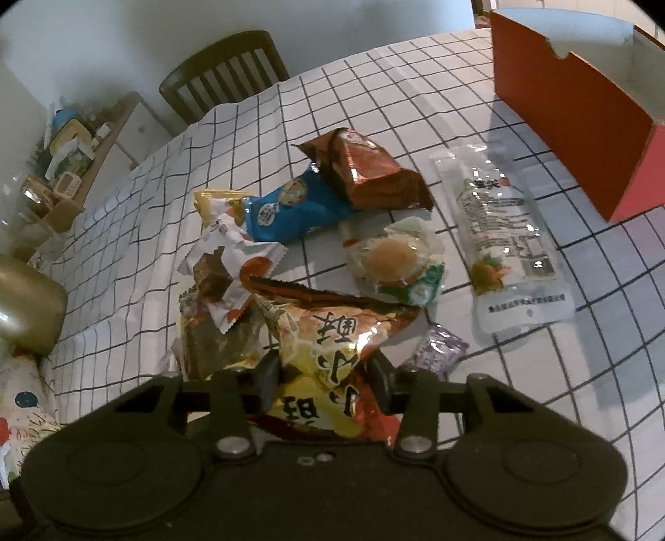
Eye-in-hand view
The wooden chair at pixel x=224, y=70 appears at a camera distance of 82.2 cm.
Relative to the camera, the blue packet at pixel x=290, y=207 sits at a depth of 23.6 cm.
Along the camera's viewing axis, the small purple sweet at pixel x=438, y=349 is 17.9 cm out.
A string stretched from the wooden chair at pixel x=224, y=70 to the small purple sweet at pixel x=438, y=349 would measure 107.8 cm.
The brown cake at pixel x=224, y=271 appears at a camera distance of 22.4 cm.
